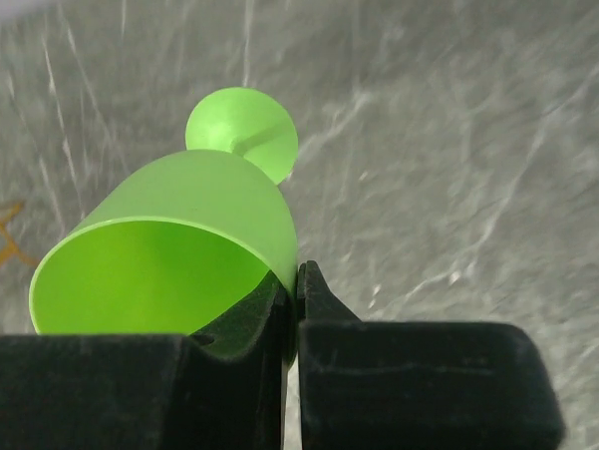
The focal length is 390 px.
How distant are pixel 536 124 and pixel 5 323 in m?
0.658

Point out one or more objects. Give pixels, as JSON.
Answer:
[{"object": "green wine glass", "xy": [177, 232]}]

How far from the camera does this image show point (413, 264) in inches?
15.23

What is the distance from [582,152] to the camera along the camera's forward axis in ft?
1.120

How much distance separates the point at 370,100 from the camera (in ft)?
1.250

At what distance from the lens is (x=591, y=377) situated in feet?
1.175

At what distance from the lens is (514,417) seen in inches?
1.12

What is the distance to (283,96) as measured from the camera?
1.316 feet

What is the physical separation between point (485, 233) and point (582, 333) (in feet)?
0.421

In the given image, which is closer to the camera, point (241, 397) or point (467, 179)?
point (241, 397)

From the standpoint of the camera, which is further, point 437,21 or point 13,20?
point 13,20

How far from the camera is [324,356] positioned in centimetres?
3.2

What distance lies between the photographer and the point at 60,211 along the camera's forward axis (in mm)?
479

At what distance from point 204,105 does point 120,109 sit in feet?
0.820

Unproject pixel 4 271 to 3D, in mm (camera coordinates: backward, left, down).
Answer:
(-508, 375, 59)

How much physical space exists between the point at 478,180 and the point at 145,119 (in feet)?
1.179

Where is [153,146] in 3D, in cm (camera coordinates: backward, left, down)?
(-44.1, 16.2, -8.8)

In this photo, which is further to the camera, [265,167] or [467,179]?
[467,179]
